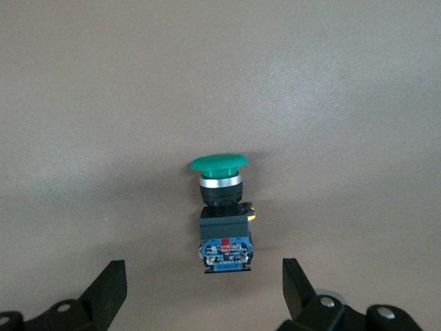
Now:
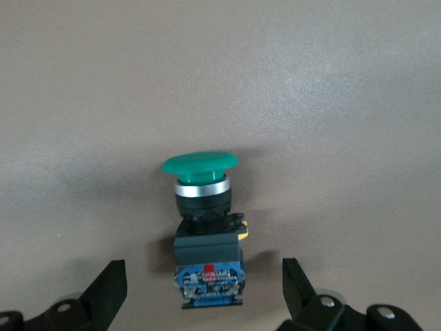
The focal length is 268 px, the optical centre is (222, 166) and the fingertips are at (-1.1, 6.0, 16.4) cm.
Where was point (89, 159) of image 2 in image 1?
[131, 160]
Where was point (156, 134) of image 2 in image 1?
[183, 140]
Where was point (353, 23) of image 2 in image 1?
[337, 54]
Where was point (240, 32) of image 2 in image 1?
[249, 61]
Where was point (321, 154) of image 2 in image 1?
[312, 156]
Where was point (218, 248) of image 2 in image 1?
[232, 226]
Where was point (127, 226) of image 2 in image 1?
[159, 212]
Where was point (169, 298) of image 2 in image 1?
[194, 266]
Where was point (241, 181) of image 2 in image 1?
[249, 176]
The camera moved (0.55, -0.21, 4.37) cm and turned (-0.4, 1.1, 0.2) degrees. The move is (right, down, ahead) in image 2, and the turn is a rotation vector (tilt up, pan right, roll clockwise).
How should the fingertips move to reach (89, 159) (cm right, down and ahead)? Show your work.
Same point in image 1: (131, 160)
Lens distortion: small
Corrected for the turn = (131, 160) rotated by (0.4, -1.1, -0.2) degrees = (125, 158)
Disparity in x = 125 - 89 = 36 px
Pixels from centre = 125 - 222 = -97 px
Depth = (focal length * move right - pixels from centre * move ahead) / disparity = (268 * 0.55 - (-97) * 4.37) / 36 = (147.4 - (-423.89)) / 36 = 571.29 / 36 = 15.9 cm
Right of the camera = (x - centre x) * depth / focal length = (89 - 222) * 15.9 / 268 = -7.9 cm
Down from the camera = (y - centre y) * depth / focal length = (159 - 166) * 15.9 / 268 = -0.4 cm
From the fingertips = (right, down, depth) - fingertips = (-7.9, -0.4, 15.9) - (-1.1, 6.0, 16.4) = (-6.8, -6.4, -0.5) cm
Is that point where the fingertips would close? no
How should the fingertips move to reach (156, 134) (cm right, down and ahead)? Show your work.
Same point in image 1: (183, 140)
Lens distortion: small
Corrected for the turn = (183, 140) rotated by (0.4, -1.1, -0.2) degrees = (178, 138)
Disparity in x = 178 - 156 = 22 px
Pixels from centre = 178 - 222 = -44 px
Depth = (focal length * move right - pixels from centre * move ahead) / disparity = (268 * 0.55 - (-44) * 4.37) / 22 = (147.4 - (-192.28)) / 22 = 339.68 / 22 = 15.4 cm
Right of the camera = (x - centre x) * depth / focal length = (156 - 222) * 15.4 / 268 = -3.8 cm
Down from the camera = (y - centre y) * depth / focal length = (134 - 166) * 15.4 / 268 = -1.8 cm
From the fingertips = (right, down, depth) - fingertips = (-3.8, -1.8, 15.4) - (-1.1, 6.0, 16.4) = (-2.7, -7.8, -1.0) cm
Is that point where the fingertips would close? no
